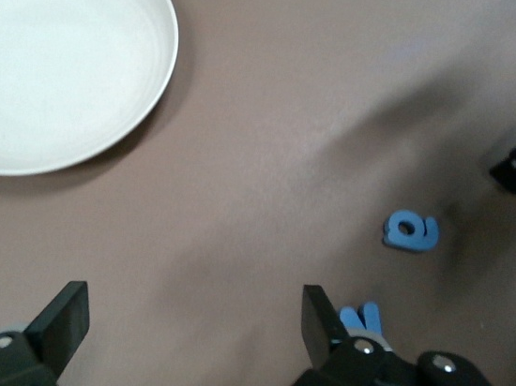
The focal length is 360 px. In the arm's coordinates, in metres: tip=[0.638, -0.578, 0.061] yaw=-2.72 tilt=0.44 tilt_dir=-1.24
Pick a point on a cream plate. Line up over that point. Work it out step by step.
Cream plate: pixel (48, 34)
Spot straight below the gripper: (199, 301)
Offset right in the picture ≈ -0.117 m
Offset up in the picture ≈ 0.198 m
Picture right, in the arm's axes = (cos(yaw), sin(yaw)) = (cos(-2.72), sin(-2.72)) = (-0.912, -0.409)
Picture up, in the arm's axes = (-sin(yaw), cos(yaw)) = (0.409, -0.912)
Move = offset right × picture right + offset up × picture up = -0.117 × (-0.912, -0.409) + 0.198 × (0.409, -0.912) = (0.188, -0.133) m
Goal = tip + move = (0.638, -0.578) + (0.188, -0.133) = (0.826, -0.711) m
Distance to move = √(0.188² + (-0.133)²) = 0.230 m
Lined up before moving (within 0.02 m)? 0.230 ≥ 0.02, so no
